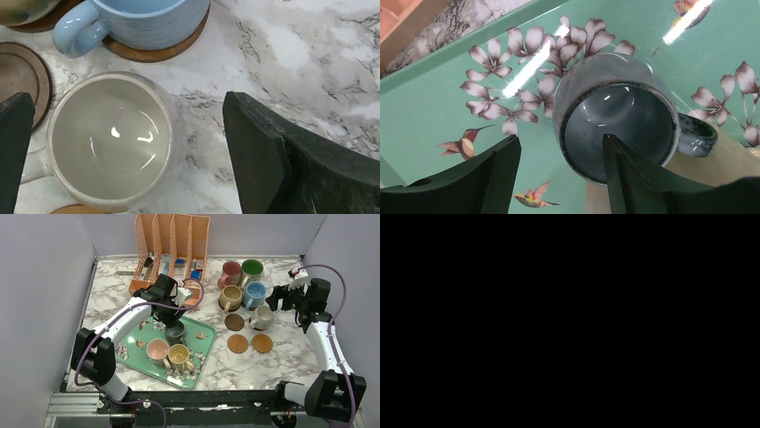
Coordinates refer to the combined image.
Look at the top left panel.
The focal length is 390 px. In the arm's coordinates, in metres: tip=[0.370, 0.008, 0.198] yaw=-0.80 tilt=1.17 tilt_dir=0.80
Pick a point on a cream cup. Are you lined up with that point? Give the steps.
Cream cup: pixel (110, 139)
Going straight down, the gripper lands at: (149, 133)
Gap right in the picture ~ -0.032 m
Gap up in the picture ~ -0.004 m
Picture right, in the arm's axes = (cos(yaw), sin(yaw)) = (cos(-0.80), sin(-0.80)) = (0.697, -0.717)
Picture up, in the arm's axes = (-sin(yaw), cos(yaw)) = (0.717, 0.697)
Move = gap right * picture right + gap up * picture up = -0.032 * (0.697, -0.717) + (-0.004) * (0.717, 0.697) = (-0.025, 0.020) m
Target = tip + move = (0.370, 0.008) + (-0.025, 0.020) = (0.345, 0.028) m
Distance to move = sqrt((-0.025)**2 + 0.020**2) = 0.032 m
Lined up (within 0.02 m)? 0.032 >= 0.02, so no
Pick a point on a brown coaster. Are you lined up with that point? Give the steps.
Brown coaster: pixel (163, 53)
Going straight down, the gripper lands at: (149, 133)
Gap right in the picture ~ 0.014 m
Gap up in the picture ~ 0.066 m
Picture right, in the arm's axes = (cos(yaw), sin(yaw)) = (cos(-0.80), sin(-0.80)) = (0.697, -0.717)
Picture up, in the arm's axes = (-sin(yaw), cos(yaw)) = (0.717, 0.697)
Move = gap right * picture right + gap up * picture up = 0.014 * (0.697, -0.717) + 0.066 * (0.717, 0.697) = (0.057, 0.036) m
Target = tip + move = (0.370, 0.008) + (0.057, 0.036) = (0.427, 0.044) m
Distance to move = sqrt(0.057**2 + 0.036**2) = 0.067 m
Lined up (within 0.02 m)? 0.067 >= 0.02, so no
